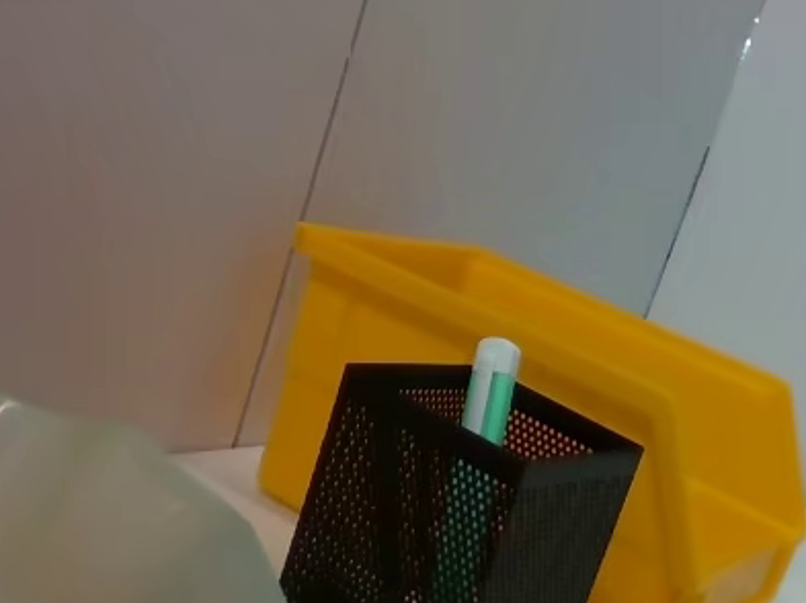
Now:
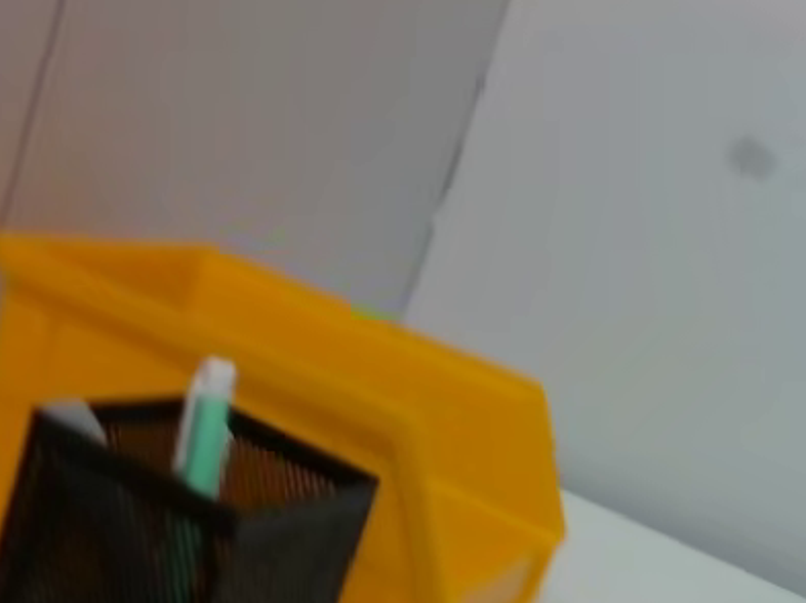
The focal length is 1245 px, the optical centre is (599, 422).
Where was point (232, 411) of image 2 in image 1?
[513, 382]
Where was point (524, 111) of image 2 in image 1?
[770, 129]
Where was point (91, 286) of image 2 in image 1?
[384, 272]
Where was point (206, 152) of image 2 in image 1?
[478, 162]
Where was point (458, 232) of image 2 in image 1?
[700, 248]
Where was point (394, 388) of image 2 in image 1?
[646, 382]
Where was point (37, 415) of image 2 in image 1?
[350, 372]
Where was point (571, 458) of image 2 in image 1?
[805, 472]
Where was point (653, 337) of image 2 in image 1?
out of view
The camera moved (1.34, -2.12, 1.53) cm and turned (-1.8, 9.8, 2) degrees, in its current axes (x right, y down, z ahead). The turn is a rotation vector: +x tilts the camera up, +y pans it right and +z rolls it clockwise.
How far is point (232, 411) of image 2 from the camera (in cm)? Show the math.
In image 1: (513, 382)
Lens distortion: small
Without the rotation = (513, 382) rotated by (1.8, -9.8, -2) degrees = (292, 348)
Parallax in y = 348 - 411 = -63 px
Pixels from centre = 348 - 422 = -74 px
Depth = (focal length × move down - pixels from centre × move ahead) / parallax = (1245 × (-2.12) - (-74) × 1.53) / (-63) = (-2639.4 - (-113.22)) / (-63) = -2526.18 / (-63) = 40.1 cm
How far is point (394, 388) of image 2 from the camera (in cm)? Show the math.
In image 1: (646, 382)
Lens distortion: small
Without the rotation = (646, 382) rotated by (1.8, -9.8, -2) degrees = (430, 344)
Parallax in y = 344 - 388 = -44 px
Pixels from centre = 344 - 422 = -78 px
Depth = (focal length × move down - pixels from centre × move ahead) / parallax = (1245 × (-2.12) - (-78) × 1.53) / (-44) = (-2639.4 - (-119.34)) / (-44) = -2520.06 / (-44) = 57.3 cm
